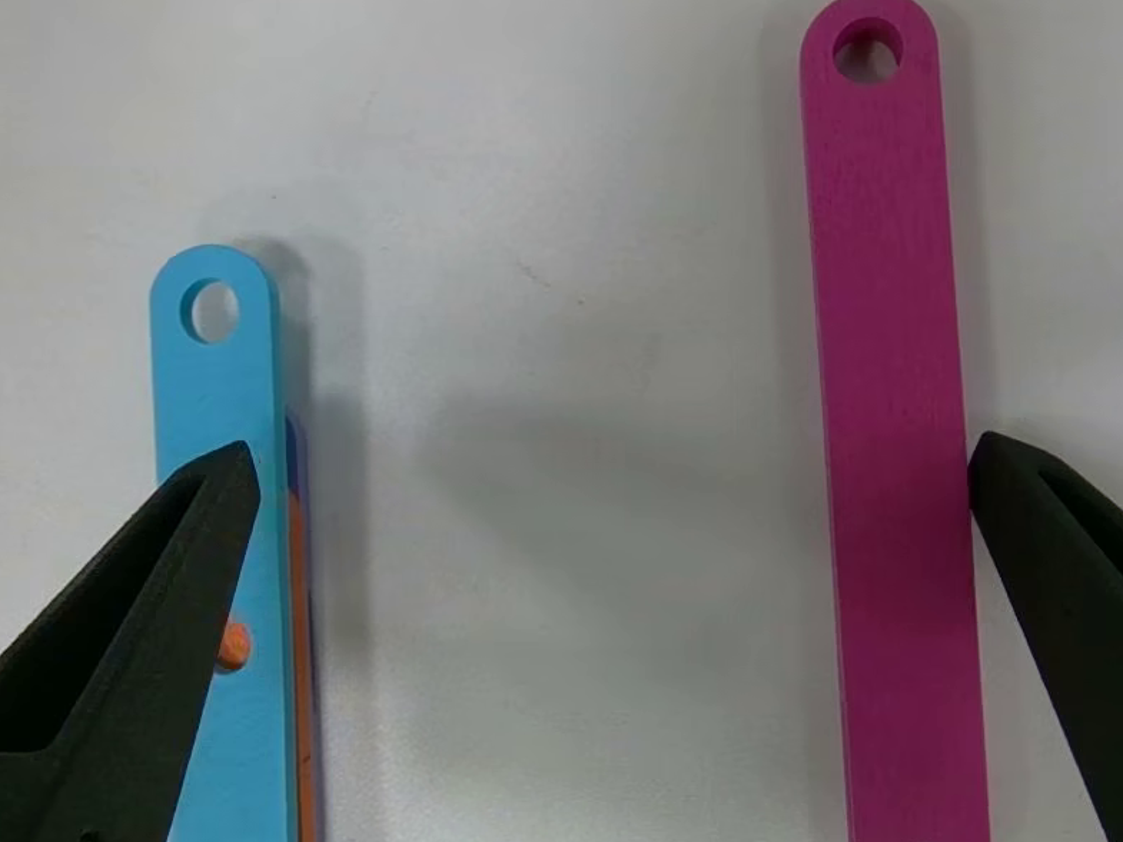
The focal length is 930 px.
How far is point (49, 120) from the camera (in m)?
0.16
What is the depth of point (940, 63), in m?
0.12
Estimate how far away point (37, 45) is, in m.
0.15
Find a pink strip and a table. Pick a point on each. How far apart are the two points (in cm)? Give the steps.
Pink strip: at (891, 471), depth ≈ 12.5 cm
Table: at (614, 452), depth ≈ 13.9 cm
Offset across the image ≈ 3.6 cm
Depth offset = 13.9 − 12.5 = 1.4 cm
Total distance = √(offset across the image² + depth offset²) = √(3.6² + 1.4²) = 3.9 cm
